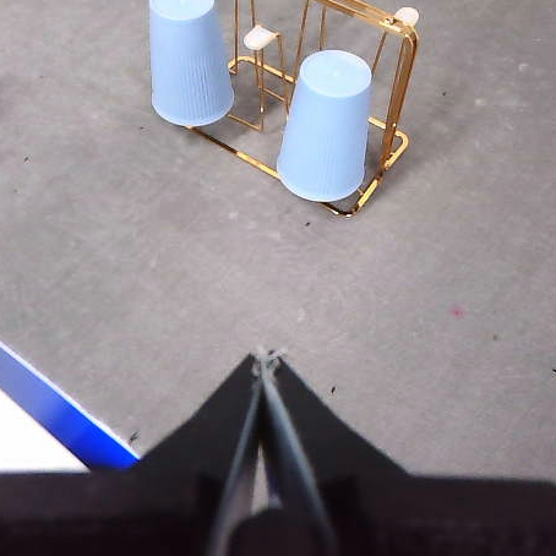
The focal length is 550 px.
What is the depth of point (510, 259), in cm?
51.2
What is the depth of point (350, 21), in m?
0.68
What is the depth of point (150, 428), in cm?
43.4
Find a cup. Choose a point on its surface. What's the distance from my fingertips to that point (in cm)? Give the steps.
Where the fingertips would meet: at (267, 366), depth ≈ 13.4 cm
Cup: at (191, 81), depth ≈ 49.1 cm
Forward = object depth - fingertip depth = 49.1 - 13.4 = 35.7 cm
Right of the fingertips ≈ -6.8 cm
Down from the fingertips ≈ -18.5 cm
Straight-line distance = √(forward² + right² + down²) = √(35.7² + (-6.8)² + (-18.5)²) = 40.8 cm
